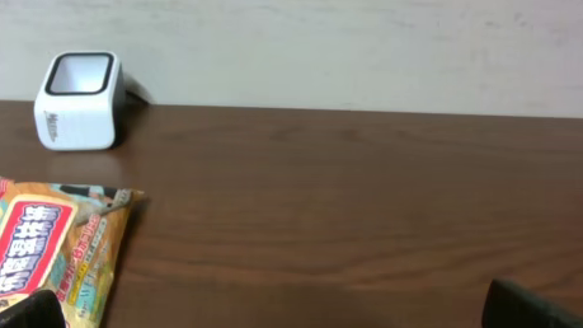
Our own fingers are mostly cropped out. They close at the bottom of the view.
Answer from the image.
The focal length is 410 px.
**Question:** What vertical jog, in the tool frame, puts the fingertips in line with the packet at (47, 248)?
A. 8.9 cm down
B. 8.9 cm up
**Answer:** A. 8.9 cm down

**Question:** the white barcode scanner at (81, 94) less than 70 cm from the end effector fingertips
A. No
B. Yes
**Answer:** B. Yes

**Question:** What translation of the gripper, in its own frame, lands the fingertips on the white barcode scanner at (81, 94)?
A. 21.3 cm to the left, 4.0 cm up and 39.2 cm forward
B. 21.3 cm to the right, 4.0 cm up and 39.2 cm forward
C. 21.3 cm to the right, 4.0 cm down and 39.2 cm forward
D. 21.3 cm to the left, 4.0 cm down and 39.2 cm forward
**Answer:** D. 21.3 cm to the left, 4.0 cm down and 39.2 cm forward

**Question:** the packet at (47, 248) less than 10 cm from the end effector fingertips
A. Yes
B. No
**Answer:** B. No

